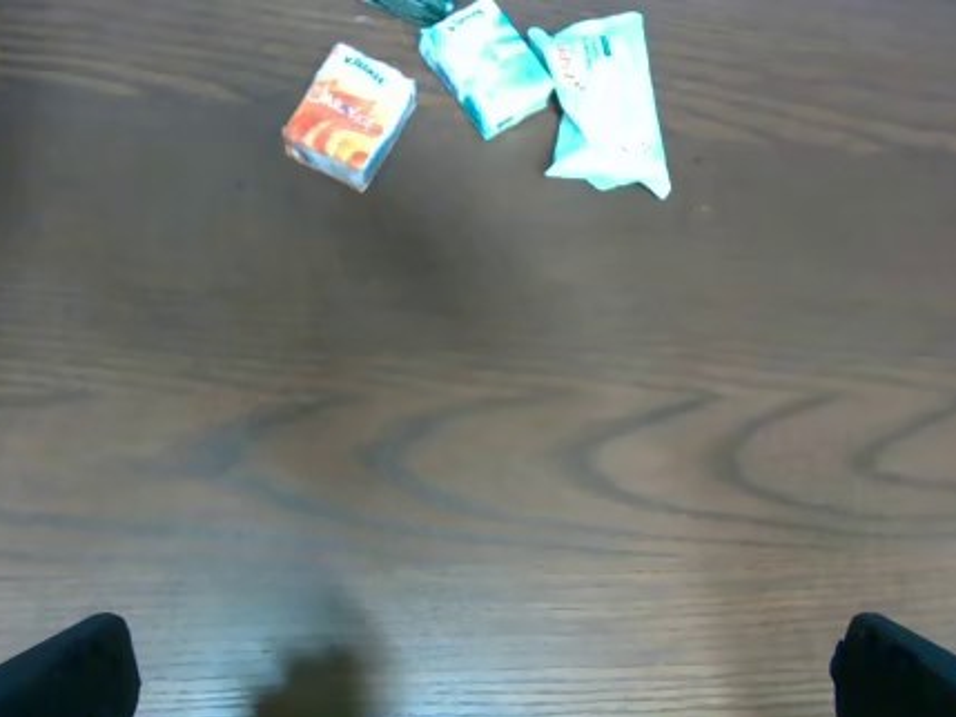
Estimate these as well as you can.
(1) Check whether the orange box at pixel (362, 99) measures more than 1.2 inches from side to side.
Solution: yes
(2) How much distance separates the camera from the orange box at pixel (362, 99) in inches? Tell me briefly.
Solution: 16.6 inches.
